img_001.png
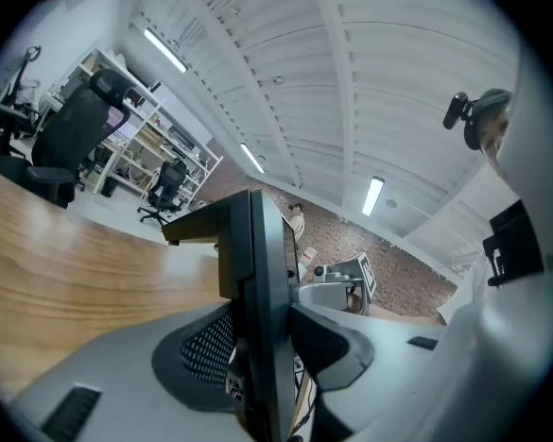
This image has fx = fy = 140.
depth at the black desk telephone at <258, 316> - 0.07 meters
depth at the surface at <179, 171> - 1.81 meters
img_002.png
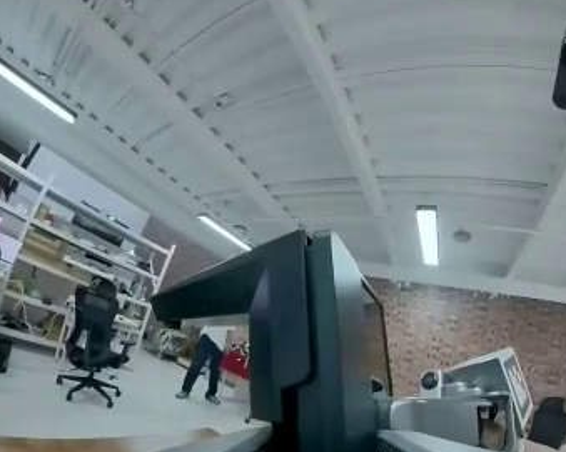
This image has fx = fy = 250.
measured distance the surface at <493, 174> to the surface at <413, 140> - 0.80 meters
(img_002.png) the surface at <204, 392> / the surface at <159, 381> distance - 0.68 meters
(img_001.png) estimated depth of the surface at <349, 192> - 3.10 meters
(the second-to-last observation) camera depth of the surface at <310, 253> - 3.41 meters
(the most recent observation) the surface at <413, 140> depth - 2.01 meters
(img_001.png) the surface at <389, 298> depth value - 2.43 meters
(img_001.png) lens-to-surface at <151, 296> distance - 0.22 meters
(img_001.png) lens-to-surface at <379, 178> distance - 1.81 meters
